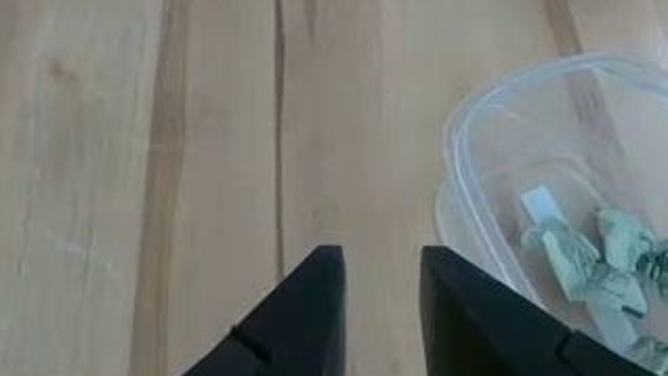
Guess how far the surface at (118, 263) is from the lens. Give it in millimetres. Roughly is fine.
=> 214 mm
What distance separates the surface at (620, 364) from the camera (millimetres)? Roughly is fine.
=> 69 mm
What's the z-distance of the surface at (377, 89) from the camera (millimetres)? Roughly is fine.
=> 262 mm
The surface at (129, 198) — depth (millimetres)? Roughly is fine.
=> 224 mm
Determine whether the surface at (87, 34) is located at a distance greater than 400 mm from the camera. Answer yes or no.
=> no
